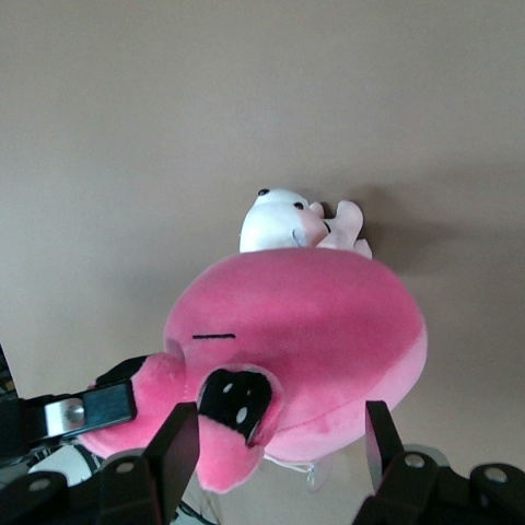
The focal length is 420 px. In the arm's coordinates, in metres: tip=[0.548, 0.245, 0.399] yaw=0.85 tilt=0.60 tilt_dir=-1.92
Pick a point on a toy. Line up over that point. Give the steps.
Toy: at (282, 338)
Spot straight below the gripper: (335, 365)
Gap right in the image: about -0.024 m
Gap up in the image: about 0.011 m
Image right, in the arm's axes = (cos(yaw), sin(yaw)) = (cos(0.85), sin(0.85)) = (0.660, 0.751)
Image up, in the arm's axes = (-sin(yaw), cos(yaw)) = (-0.751, 0.660)
Move = gap right * image right + gap up * image up = -0.024 * (0.660, 0.751) + 0.011 * (-0.751, 0.660) = (-0.024, -0.011) m
Goal = tip + move = (0.548, 0.245) + (-0.024, -0.011) = (0.524, 0.234) m
Distance to move = sqrt((-0.024)^2 + (-0.011)^2) = 0.026 m
Already lined up (within 0.02 m)? 0.026 >= 0.02, so no
